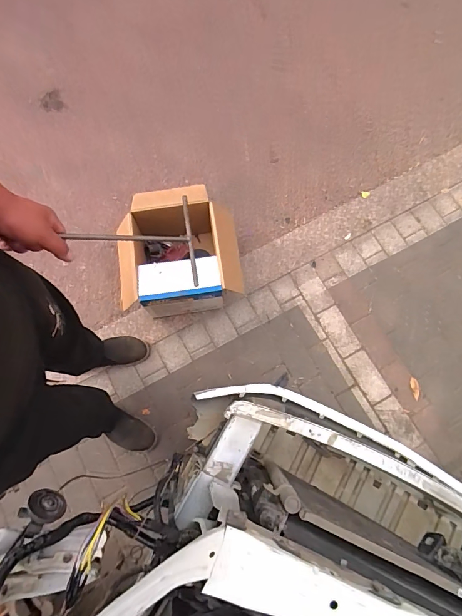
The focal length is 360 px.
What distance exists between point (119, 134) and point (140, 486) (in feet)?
4.575

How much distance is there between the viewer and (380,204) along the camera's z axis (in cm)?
151.3

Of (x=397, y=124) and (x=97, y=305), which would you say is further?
(x=397, y=124)

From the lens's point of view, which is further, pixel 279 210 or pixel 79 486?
pixel 279 210

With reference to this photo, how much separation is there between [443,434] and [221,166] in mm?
1338

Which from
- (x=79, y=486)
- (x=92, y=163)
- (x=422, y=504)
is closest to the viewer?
(x=422, y=504)

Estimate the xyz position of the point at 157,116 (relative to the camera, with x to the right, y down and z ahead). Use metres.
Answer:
(-0.322, -0.841, 1.584)

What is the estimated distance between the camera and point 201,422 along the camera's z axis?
1158mm

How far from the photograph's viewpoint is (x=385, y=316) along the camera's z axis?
1.402m

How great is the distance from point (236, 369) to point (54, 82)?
149.3 centimetres

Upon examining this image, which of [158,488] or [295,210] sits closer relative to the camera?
[158,488]

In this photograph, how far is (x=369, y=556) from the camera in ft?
2.180

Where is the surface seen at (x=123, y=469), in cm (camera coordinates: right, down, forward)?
(-36.7, 55.0, 123.0)

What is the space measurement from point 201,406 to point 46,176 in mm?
1187

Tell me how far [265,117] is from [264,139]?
116mm

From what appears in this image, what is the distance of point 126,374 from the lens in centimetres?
132.9

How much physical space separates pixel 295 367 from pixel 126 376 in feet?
2.050

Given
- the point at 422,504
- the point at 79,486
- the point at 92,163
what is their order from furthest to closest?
the point at 92,163, the point at 79,486, the point at 422,504

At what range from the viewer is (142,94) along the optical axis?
1.617 m

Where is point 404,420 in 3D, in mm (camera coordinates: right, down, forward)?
(627, 406, 1306)

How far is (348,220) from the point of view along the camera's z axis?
4.905 ft

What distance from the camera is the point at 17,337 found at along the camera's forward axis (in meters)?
0.454

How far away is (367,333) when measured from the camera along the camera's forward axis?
138.9 cm
